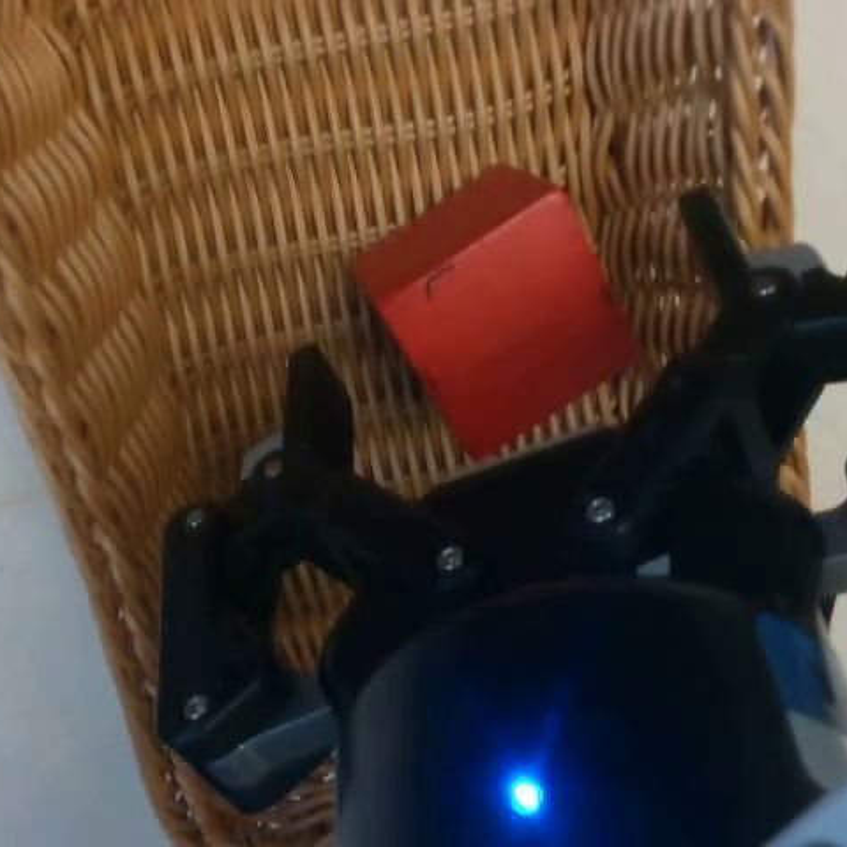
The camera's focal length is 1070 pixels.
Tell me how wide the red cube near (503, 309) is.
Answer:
4.9 cm
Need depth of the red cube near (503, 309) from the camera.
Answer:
24.7 cm
